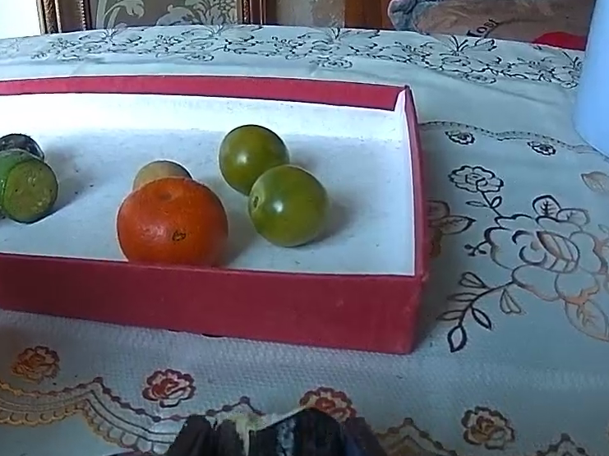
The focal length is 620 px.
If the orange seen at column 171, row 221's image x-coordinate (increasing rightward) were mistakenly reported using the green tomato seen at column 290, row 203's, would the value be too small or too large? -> too large
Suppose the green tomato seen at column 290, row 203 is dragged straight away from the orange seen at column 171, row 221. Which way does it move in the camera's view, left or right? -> right
